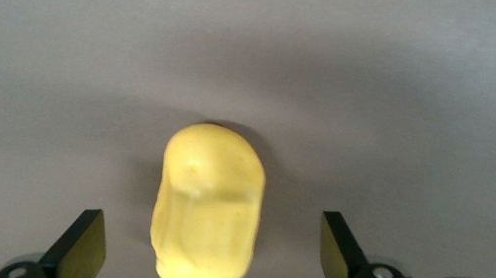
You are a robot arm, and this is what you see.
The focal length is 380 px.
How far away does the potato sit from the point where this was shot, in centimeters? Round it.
The distance from the camera to the potato is 17 cm.
